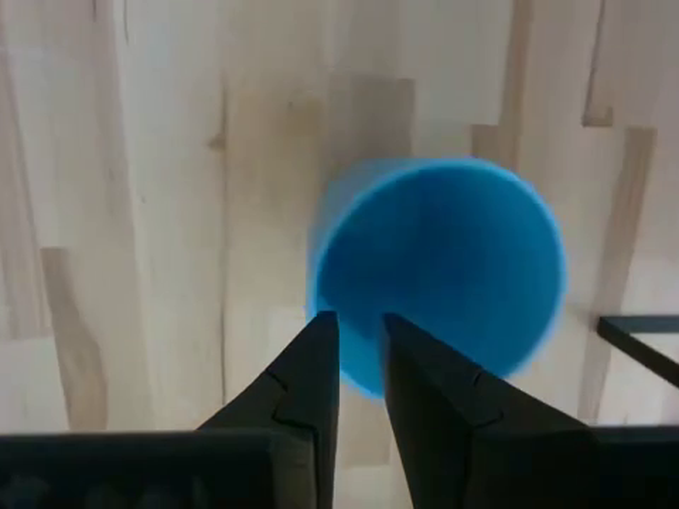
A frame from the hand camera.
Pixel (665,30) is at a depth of 22.9 centimetres.
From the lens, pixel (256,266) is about 23.6 centimetres away.
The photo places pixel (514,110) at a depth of 23.1 centimetres.
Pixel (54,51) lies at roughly 19.7 centimetres from the camera.
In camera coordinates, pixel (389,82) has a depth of 21.9 centimetres.
